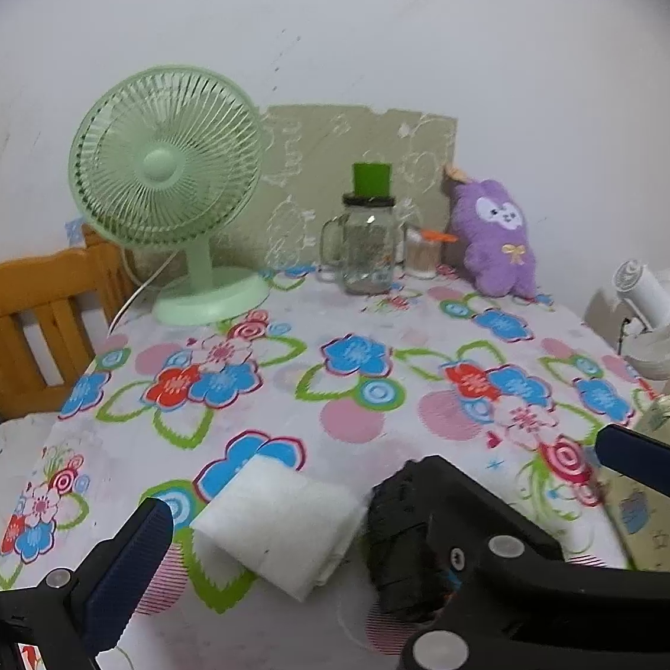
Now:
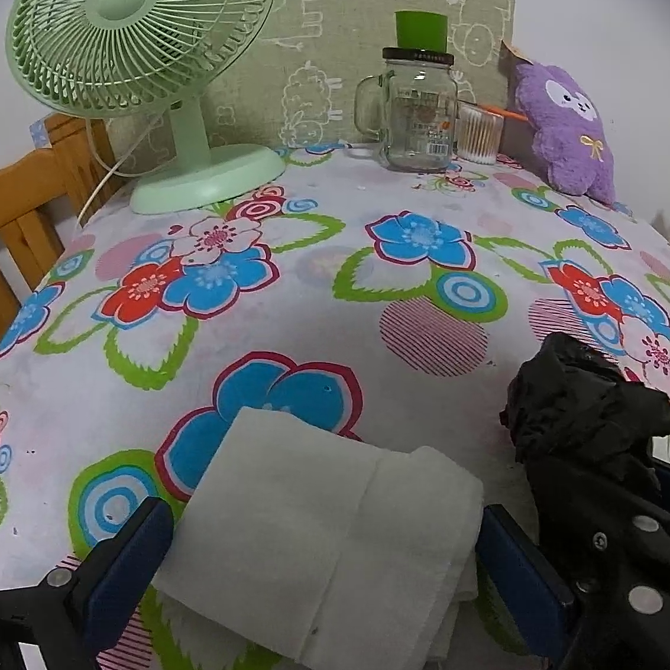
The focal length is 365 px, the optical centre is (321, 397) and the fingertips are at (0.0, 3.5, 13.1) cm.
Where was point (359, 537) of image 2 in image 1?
[293, 507]
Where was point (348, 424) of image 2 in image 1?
[299, 466]
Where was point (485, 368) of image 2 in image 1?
[380, 438]
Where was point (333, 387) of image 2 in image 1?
[291, 449]
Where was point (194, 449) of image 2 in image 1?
[215, 479]
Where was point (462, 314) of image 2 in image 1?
[372, 407]
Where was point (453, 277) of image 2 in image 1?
[372, 382]
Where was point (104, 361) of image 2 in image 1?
[155, 431]
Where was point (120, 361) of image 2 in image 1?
[165, 431]
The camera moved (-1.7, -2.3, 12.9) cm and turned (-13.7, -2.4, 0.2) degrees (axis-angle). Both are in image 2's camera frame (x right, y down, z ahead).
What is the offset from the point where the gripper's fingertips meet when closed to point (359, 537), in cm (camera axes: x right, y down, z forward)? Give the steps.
Same point in image 1: (293, 507)
Lens distortion: small
Corrected for the turn = (293, 507) rotated by (13.7, 2.4, -0.2) degrees = (309, 416)
Parallax in y = 416 - 537 = -121 px
Pixels from centre = 416 - 397 = 19 px
Depth = (focal length * move down - pixels from centre * move ahead) / parallax = (365 * (-2.3) - 19 * 12.9) / (-121) = (-839.5 - 245.1) / (-121) = -1084.6 / (-121) = 9.0 cm
Right of the camera ≈ 1.0 cm
Down from the camera ≈ 3.6 cm
Offset = (right, down, depth) - fingertips = (1.0, 3.6, 9.0) - (0.0, 3.5, 13.1) = (1.0, 0.1, -4.1) cm
Between the fingers? maybe
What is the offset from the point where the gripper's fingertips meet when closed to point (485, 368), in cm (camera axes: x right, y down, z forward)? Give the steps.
Same point in image 1: (380, 438)
Lens distortion: too large to triangulate
Estimated depth ≈ 15.7 cm
Right of the camera ≈ 7.6 cm
Down from the camera ≈ -1.3 cm
Offset = (right, down, depth) - fingertips = (7.6, -1.3, 15.7) - (0.0, 3.5, 13.1) = (7.6, -4.8, 2.6) cm
Between the fingers? no
